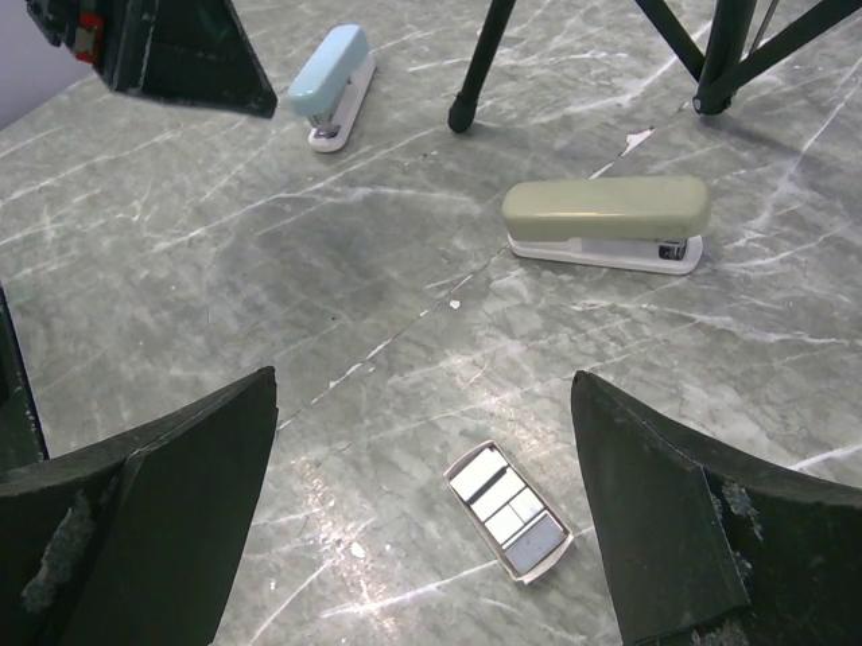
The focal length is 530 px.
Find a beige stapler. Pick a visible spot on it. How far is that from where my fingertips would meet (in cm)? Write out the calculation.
Where the fingertips would meet: pixel (421, 385), depth ≈ 14.9 cm
Beige stapler: pixel (621, 222), depth ≈ 26.2 cm
Ahead = object depth - fingertip depth = 26.2 - 14.9 = 11.3 cm
Right of the fingertips ≈ 9.5 cm
Down from the fingertips ≈ -6.7 cm
Straight-line distance = √(ahead² + right² + down²) = √(11.3² + 9.5² + (-6.7)²) = 16.2 cm
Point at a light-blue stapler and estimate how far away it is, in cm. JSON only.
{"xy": [327, 93], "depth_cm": 37.3}
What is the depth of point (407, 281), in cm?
32.8
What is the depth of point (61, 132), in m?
0.515
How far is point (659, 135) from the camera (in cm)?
33.7
